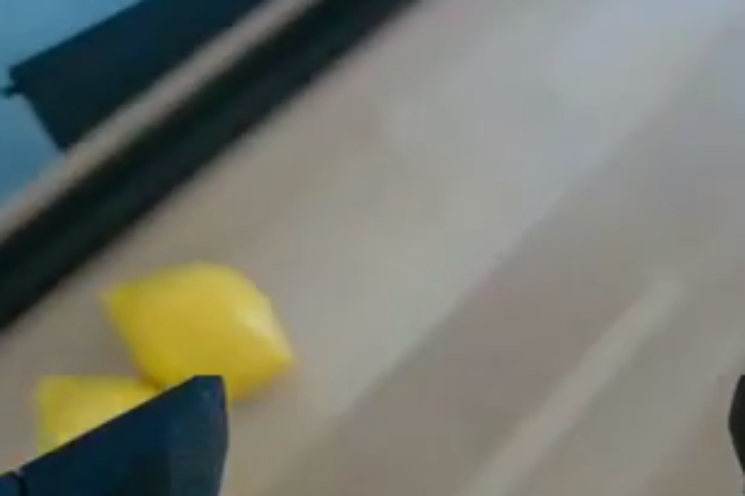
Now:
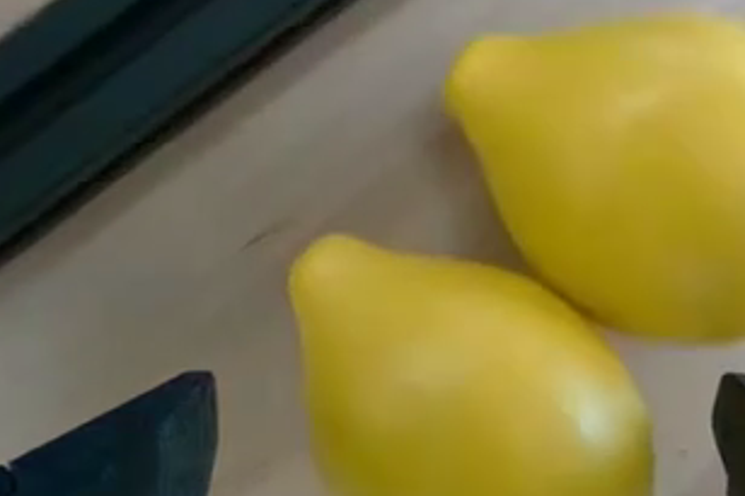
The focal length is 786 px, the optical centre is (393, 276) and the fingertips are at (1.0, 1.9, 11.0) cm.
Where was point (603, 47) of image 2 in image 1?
[165, 283]
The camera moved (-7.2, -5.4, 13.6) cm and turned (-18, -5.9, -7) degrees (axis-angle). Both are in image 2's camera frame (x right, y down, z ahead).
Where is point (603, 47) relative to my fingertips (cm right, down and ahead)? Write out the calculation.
In image 1: (165, 283)
Lens distortion: small
With the camera's turn undone = (165, 283) rotated by (18, 5.9, 7) degrees = (258, 7)
Disparity in x = 258 − 603 = -345 px
Pixels from centre = 258 − 393 = -135 px
Depth = (focal length × move right − pixels from centre × move ahead) / disparity = (786 × (-7.2) − (-135) × 13.6) / (-345) = (-5659.2 − (-1836)) / (-345) = -3823.2 / (-345) = 11.1 cm
Right of the camera = (x − centre x) × depth / focal length = (603 − 393) × 11.1 / 786 = 3.0 cm
Down from the camera = (y − centre y) × depth / focal length = (47 − 276) × 11.1 / 786 = -3.2 cm
From the fingertips = (right, down, depth) − fingertips = (3.0, -3.2, 11.1) − (1.0, 1.9, 11.0) = (2.0, -5.1, 0.1) cm
Is that point where the fingertips would close? no
